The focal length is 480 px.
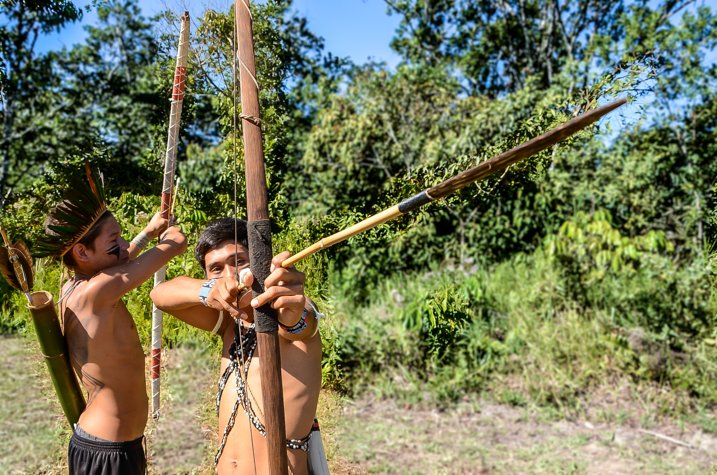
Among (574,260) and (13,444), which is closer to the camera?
(13,444)

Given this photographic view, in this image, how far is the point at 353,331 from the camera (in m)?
4.47

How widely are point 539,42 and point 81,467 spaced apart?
240 inches

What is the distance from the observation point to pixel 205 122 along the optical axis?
12.5 feet

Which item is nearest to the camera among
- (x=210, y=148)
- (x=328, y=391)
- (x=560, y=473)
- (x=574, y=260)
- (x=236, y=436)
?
(x=236, y=436)

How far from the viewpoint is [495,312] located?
15.1 feet

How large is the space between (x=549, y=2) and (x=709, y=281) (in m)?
3.68

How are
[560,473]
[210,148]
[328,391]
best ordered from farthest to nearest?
1. [210,148]
2. [560,473]
3. [328,391]

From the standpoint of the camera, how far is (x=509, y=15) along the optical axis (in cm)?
589

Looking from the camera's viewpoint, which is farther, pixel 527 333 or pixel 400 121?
pixel 400 121

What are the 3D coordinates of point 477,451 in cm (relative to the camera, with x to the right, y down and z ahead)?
(87, 156, 353)

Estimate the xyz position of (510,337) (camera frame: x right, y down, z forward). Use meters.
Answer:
(1.37, 0.91, 4.39)

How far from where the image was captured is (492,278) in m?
4.90

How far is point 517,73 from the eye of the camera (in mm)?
6000

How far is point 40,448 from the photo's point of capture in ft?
8.94

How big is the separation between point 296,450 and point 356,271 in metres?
3.35

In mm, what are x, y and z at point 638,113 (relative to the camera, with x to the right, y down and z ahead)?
(1161, -515, 2006)

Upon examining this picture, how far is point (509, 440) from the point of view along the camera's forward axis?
144 inches

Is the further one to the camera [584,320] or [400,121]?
[400,121]

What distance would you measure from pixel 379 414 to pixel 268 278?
3.13 metres

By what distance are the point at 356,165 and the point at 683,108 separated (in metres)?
3.26

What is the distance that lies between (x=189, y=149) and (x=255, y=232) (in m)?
2.93

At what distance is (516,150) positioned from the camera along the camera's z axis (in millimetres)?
1110
